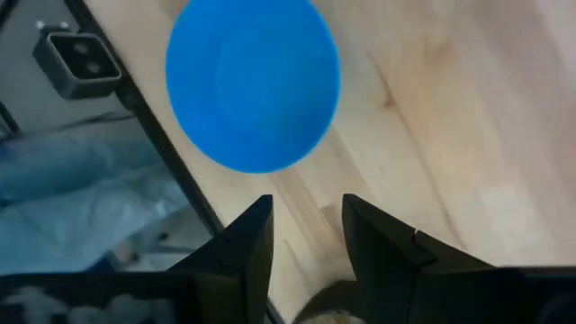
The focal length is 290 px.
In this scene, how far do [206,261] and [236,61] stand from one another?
0.19 meters

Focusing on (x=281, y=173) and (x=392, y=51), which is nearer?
(x=392, y=51)

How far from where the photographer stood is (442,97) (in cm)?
19.0

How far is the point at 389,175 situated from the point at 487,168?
63mm

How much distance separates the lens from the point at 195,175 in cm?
27.7

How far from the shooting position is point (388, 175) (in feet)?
0.71

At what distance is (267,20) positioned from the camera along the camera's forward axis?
199mm

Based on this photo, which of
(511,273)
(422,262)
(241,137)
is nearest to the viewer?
(511,273)

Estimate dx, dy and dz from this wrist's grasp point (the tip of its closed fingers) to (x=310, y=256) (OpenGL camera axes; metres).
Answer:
(0.011, -0.067, -0.152)

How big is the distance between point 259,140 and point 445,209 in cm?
14.6

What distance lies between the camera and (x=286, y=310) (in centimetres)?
28.8

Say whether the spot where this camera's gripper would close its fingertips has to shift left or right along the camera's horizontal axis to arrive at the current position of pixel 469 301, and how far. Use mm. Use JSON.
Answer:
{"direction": "right", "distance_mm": 19}

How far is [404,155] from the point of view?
0.685 ft

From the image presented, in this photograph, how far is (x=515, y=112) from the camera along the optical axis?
179 mm

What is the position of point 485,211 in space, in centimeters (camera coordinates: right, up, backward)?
(13.9, -3.4, -20.2)

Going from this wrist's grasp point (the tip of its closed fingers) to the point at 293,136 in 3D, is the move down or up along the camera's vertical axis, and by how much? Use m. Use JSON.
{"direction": "up", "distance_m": 0.037}

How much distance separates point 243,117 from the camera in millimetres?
232

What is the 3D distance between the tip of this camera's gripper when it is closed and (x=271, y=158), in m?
0.10

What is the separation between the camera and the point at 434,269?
0.191 ft

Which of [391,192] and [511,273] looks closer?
[511,273]

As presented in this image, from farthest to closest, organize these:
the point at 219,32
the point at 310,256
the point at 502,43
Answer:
the point at 310,256 → the point at 219,32 → the point at 502,43

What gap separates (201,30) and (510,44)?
0.626ft

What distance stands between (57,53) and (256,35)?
0.15 m

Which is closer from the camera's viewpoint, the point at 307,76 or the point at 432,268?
the point at 432,268

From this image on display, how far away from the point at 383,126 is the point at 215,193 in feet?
0.53

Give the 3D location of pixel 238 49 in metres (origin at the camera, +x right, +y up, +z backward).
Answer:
(-0.036, 0.083, -0.216)

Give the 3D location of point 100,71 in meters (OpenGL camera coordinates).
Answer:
(-0.156, 0.076, -0.243)
